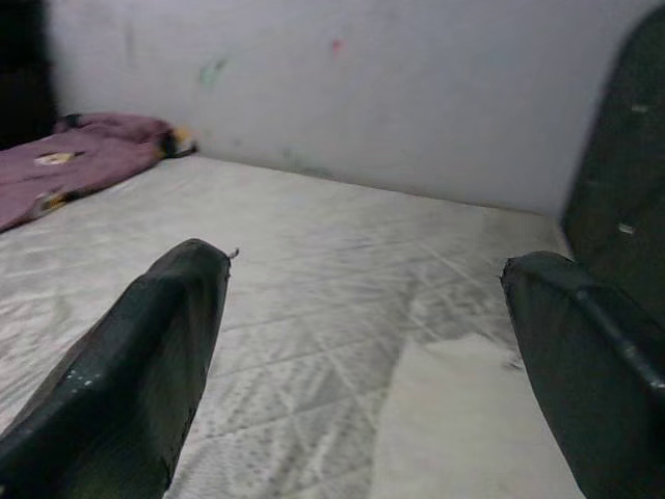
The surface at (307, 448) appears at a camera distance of 51.4 centimeters.
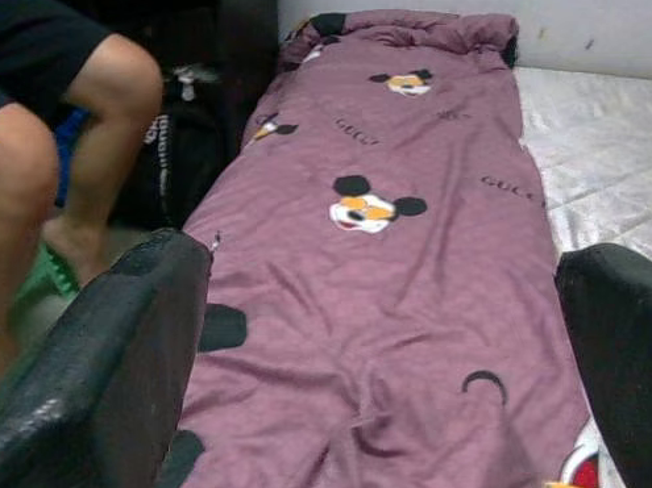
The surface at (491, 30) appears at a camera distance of 121.4 centimeters.
